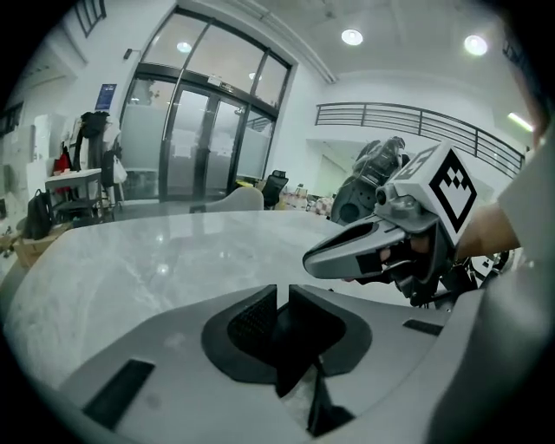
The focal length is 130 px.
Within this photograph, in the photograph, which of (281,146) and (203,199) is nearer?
(203,199)

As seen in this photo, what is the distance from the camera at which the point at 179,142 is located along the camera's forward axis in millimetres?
1928

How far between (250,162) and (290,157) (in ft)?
3.742

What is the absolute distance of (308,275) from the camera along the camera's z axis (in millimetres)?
277

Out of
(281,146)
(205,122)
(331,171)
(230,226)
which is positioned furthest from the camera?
(331,171)

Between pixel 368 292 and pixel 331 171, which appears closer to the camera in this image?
pixel 368 292

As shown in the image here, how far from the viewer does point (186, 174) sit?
2291 mm

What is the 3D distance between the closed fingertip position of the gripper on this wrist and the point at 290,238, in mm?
326

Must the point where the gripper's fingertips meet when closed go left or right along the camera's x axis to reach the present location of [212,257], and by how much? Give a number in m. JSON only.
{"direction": "left", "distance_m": 0.152}

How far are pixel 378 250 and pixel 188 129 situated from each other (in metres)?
3.189

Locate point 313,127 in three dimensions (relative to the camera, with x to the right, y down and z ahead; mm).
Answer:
(993, -2907, 3447)

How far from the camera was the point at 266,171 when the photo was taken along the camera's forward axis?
3.429 metres

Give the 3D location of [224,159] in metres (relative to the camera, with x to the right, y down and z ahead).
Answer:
(-1.288, -1.424, 2.676)

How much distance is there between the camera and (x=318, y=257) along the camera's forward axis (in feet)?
0.450

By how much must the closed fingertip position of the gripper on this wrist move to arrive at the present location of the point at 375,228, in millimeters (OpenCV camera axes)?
(96, -46, 16)

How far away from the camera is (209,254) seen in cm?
25.9

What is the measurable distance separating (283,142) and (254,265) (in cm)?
360.7

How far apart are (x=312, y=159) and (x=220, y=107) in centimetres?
311.3

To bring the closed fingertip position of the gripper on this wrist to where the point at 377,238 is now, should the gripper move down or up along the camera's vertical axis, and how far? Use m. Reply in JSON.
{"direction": "up", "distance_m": 0.037}

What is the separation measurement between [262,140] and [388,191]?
12.073 ft

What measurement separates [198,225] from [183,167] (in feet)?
8.992

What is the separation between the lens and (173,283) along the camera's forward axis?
0.546 feet

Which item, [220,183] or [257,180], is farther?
[257,180]

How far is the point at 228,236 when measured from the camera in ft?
1.143

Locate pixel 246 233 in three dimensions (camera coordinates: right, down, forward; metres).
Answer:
(-0.104, 0.037, 0.392)

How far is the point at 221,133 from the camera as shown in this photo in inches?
93.97

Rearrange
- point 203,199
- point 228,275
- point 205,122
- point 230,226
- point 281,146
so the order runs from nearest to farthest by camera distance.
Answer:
point 228,275
point 230,226
point 205,122
point 203,199
point 281,146
